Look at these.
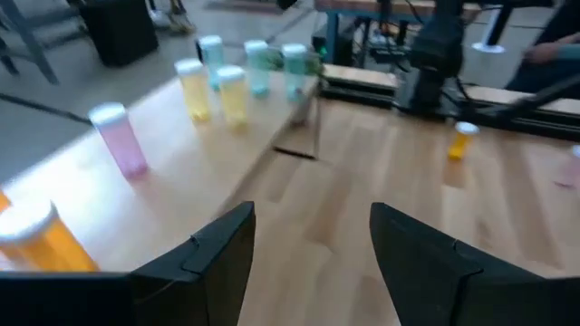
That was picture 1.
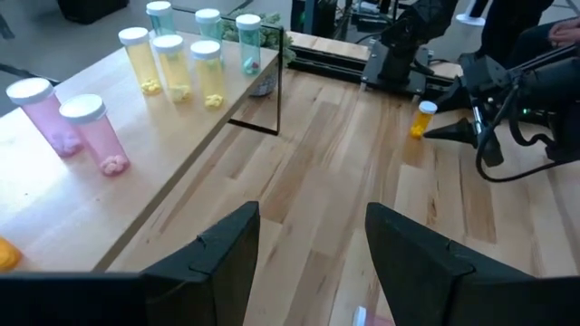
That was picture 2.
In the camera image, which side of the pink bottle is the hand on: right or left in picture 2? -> Right
